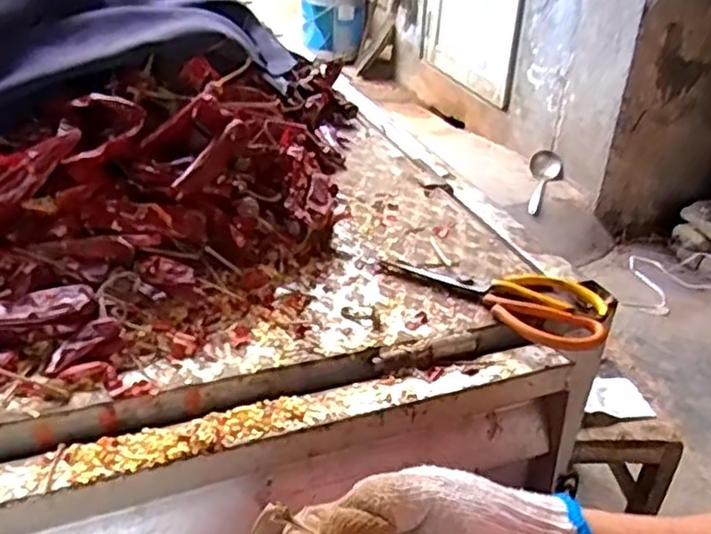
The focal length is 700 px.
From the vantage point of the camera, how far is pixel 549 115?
224.7 centimetres

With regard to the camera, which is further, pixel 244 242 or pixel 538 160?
pixel 538 160

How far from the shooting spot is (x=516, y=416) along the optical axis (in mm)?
601

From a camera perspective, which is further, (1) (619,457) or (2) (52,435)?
(1) (619,457)

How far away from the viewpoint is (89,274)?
21.08 inches

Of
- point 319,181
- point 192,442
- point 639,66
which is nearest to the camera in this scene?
point 192,442

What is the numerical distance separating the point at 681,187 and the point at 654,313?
55.0cm

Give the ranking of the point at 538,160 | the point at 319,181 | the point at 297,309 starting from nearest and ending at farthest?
1. the point at 297,309
2. the point at 319,181
3. the point at 538,160

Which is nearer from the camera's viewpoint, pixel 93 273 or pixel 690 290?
pixel 93 273

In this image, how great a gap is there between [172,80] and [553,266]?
0.405m

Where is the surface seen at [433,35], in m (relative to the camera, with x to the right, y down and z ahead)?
(0.307, -0.886, 2.745)

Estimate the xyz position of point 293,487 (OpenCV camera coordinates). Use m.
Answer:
(-0.045, 0.163, 0.512)

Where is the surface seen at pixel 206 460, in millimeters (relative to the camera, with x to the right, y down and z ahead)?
(-95, 125, 452)

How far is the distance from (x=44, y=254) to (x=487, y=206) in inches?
18.11

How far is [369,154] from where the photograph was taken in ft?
2.878

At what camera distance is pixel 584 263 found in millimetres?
2171

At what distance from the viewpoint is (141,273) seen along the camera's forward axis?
54.9 centimetres

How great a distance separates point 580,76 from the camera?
2036mm

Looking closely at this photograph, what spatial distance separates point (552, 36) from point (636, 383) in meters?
1.428

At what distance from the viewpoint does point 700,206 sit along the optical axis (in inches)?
81.46

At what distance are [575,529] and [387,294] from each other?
1.049 feet

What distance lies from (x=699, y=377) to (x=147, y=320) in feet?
4.748

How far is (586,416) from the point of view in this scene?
2.895ft
